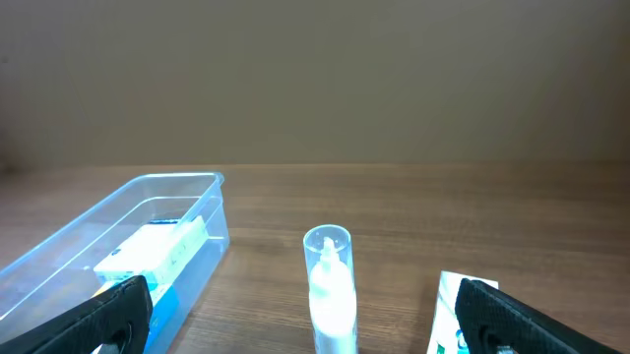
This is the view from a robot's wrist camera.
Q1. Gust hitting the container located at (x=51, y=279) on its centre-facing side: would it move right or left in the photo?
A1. left

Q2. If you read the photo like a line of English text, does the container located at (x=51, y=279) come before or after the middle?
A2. before

